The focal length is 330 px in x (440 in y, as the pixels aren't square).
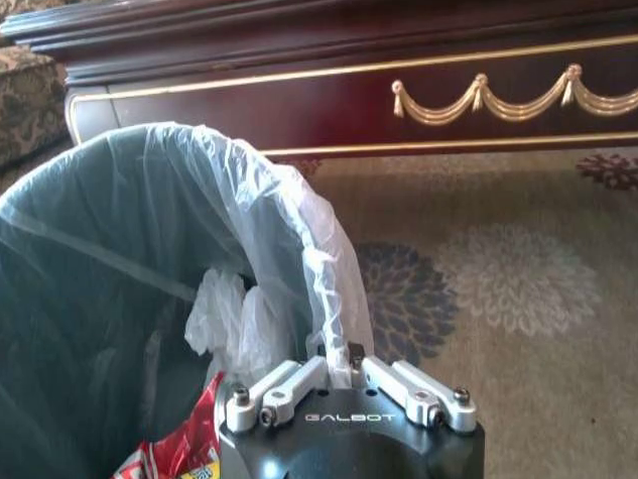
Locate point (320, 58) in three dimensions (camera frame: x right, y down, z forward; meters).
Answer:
(0.002, -0.200, 0.485)

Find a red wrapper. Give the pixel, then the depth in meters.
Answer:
(177,451), 0.243 meters

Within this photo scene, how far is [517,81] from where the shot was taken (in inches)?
17.33

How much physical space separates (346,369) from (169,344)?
204mm

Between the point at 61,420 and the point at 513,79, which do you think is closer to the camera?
the point at 61,420

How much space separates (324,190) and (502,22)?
76.5cm

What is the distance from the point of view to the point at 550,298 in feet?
2.206

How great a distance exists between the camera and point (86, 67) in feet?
1.839

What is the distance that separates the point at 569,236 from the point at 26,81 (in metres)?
1.408

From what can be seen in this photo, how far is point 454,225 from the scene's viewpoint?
89.9 centimetres

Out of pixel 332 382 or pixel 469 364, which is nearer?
pixel 332 382

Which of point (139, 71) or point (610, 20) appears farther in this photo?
point (139, 71)

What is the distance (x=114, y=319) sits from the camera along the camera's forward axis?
27.6cm

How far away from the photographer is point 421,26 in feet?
1.442

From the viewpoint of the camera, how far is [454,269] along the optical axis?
775 millimetres

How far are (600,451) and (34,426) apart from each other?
0.676 metres

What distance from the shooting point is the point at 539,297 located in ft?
2.230

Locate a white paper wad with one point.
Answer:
(224, 316)

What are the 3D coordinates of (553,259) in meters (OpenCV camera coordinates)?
(0.545, 0.035, 0.746)
